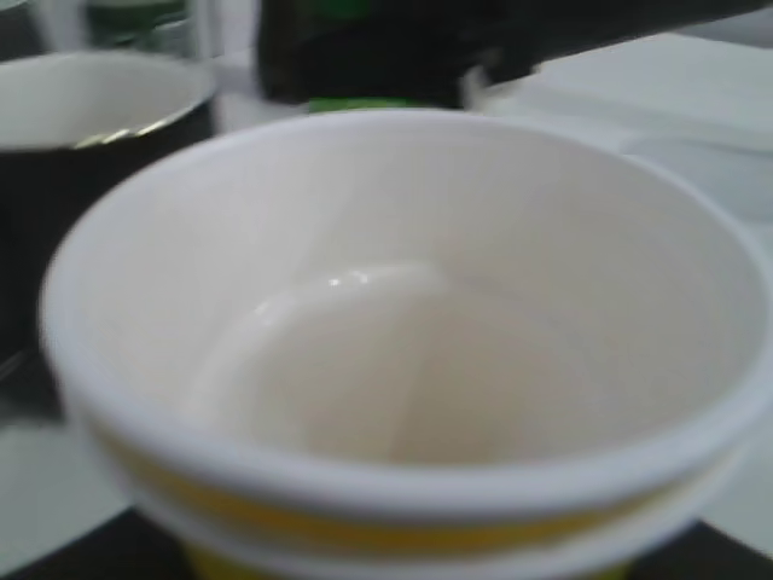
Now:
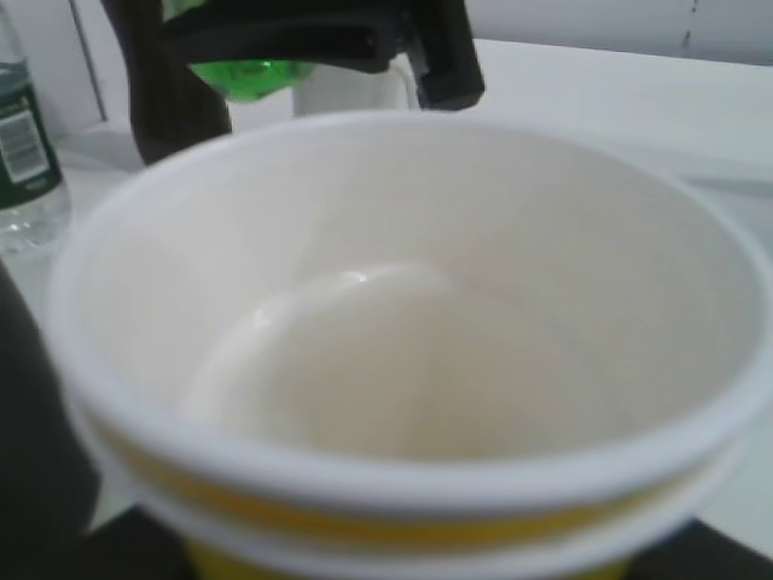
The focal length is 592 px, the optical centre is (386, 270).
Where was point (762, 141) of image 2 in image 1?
out of view
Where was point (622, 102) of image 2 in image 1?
[710, 77]
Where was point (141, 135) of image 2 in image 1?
[269, 59]
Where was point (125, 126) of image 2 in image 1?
[240, 59]
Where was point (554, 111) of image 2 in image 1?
[643, 79]
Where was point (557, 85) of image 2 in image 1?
[647, 57]
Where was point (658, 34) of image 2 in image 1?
[751, 23]
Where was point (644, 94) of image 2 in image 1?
[732, 73]
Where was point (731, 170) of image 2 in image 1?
out of view
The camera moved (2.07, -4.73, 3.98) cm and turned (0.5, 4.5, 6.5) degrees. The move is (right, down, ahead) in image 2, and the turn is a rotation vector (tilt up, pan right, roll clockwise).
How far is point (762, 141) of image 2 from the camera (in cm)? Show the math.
Same point in image 1: out of view, so can't triangulate
Estimated depth ≈ 40.2 cm
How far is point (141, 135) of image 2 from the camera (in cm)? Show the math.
Same point in image 1: (269, 59)
Lens distortion: small
With the camera's turn undone = (269, 59) rotated by (-0.5, -4.5, -6.5) degrees = (197, 78)
Shift in y = 78 − 135 = -57 px
Pixels from centre = 78 − 270 = -192 px
Depth = (focal length × move down − pixels from centre × move ahead) / shift = (592 × (-4.73) − (-192) × 3.98) / (-57) = (-2800.16 − (-764.16)) / (-57) = -2036 / (-57) = 35.7 cm
